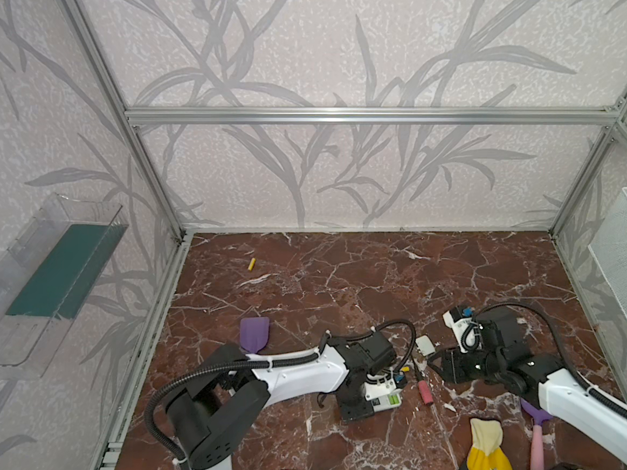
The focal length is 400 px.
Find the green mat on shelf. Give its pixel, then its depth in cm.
(73, 269), 66.4 cm
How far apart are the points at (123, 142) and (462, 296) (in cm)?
96.7
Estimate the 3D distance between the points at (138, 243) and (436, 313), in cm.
83.0
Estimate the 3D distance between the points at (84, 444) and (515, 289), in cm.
111.4
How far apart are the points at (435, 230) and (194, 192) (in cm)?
75.4
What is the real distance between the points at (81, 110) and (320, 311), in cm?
70.8
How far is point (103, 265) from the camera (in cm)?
74.0
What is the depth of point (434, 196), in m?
1.20
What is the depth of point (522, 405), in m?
0.90
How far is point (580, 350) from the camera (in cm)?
98.7
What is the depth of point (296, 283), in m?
1.12
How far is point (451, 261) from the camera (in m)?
1.17
